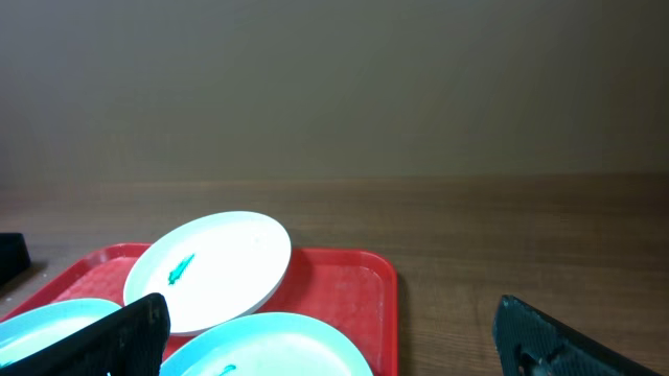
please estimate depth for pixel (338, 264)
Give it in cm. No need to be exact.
Looking through the camera, pixel (338, 264) is about 40 cm away.
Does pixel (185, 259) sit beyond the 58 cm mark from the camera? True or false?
false
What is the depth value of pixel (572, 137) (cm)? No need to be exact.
The z-distance from the camera to pixel (572, 137) is 53 cm.
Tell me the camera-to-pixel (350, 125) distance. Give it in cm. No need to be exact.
Seen from the camera, pixel (350, 125) lies at a depth of 58 cm.
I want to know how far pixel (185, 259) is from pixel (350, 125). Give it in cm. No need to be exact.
Going straight from pixel (185, 259) to pixel (350, 125) covers 33 cm.
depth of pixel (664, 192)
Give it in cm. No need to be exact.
Looking through the camera, pixel (664, 192) is about 47 cm away.
